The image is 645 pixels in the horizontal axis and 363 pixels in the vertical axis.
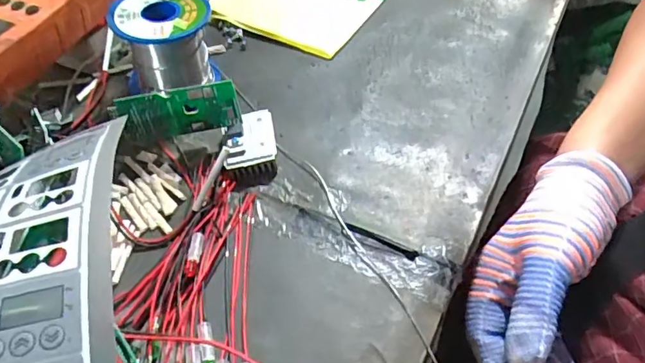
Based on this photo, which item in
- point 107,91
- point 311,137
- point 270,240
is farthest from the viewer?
point 107,91

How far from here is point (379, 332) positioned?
25.8 centimetres

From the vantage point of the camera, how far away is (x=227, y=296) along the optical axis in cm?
27.4

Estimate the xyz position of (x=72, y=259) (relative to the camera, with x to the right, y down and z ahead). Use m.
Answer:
(-0.103, 0.032, 0.211)

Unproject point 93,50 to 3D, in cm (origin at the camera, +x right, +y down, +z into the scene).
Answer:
(-17.3, -10.0, 37.5)

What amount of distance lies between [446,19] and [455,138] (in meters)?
0.134

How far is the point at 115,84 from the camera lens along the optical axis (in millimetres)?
380

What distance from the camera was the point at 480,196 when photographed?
0.302 m

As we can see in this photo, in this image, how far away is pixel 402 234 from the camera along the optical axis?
288 millimetres

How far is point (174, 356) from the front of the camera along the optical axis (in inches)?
9.76

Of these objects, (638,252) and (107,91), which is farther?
(107,91)

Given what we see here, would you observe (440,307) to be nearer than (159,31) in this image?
Yes

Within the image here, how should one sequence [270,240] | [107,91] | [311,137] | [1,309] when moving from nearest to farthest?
[1,309]
[270,240]
[311,137]
[107,91]

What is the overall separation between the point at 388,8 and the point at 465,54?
88 mm

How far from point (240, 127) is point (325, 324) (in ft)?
0.437

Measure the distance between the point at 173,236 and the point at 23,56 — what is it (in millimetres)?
158

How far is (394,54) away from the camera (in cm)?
38.3

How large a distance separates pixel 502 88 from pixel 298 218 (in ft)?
0.603

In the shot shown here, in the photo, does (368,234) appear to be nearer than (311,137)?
Yes

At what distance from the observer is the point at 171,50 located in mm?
333

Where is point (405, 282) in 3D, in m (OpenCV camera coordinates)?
(0.045, 0.054, 0.272)

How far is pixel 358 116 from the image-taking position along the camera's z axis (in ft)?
1.139

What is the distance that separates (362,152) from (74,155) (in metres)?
0.169
